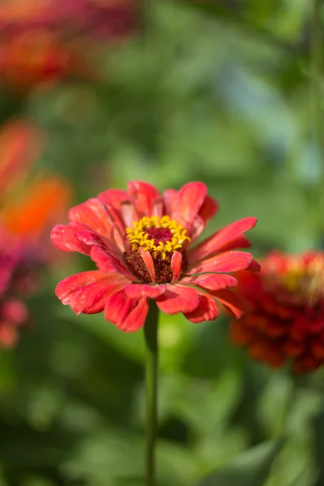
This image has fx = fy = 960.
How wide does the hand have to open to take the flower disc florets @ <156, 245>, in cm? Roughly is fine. 2cm
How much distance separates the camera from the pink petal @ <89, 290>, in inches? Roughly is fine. 11in
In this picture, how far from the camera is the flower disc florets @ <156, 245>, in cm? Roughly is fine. 30cm
